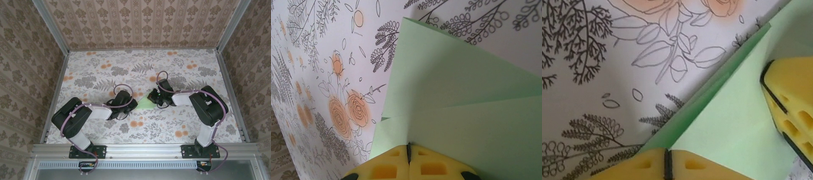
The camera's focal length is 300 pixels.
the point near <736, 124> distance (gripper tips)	2.2 inches
